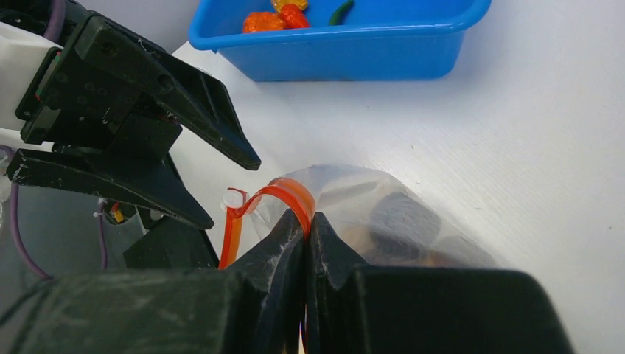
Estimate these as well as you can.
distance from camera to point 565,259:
31.2 cm
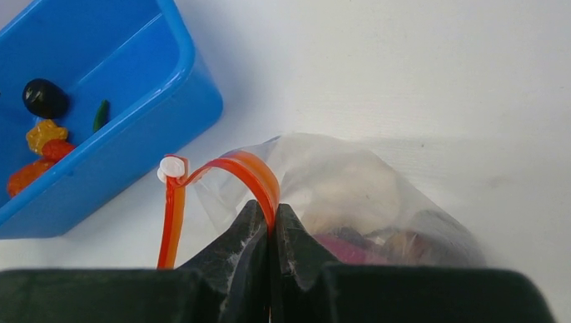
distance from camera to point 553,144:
31.9 cm
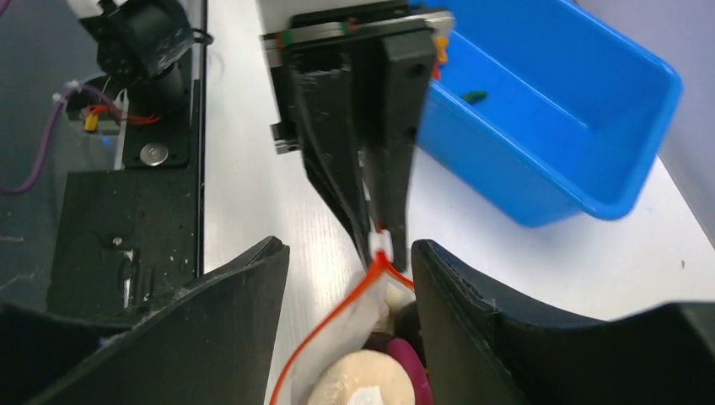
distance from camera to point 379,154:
17.2 cm
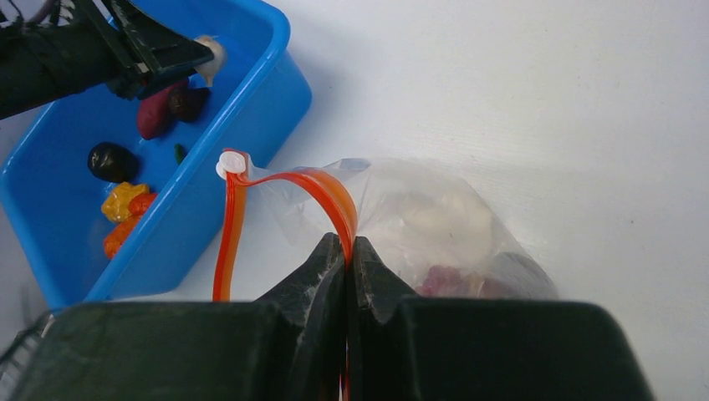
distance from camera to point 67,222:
49.8 cm
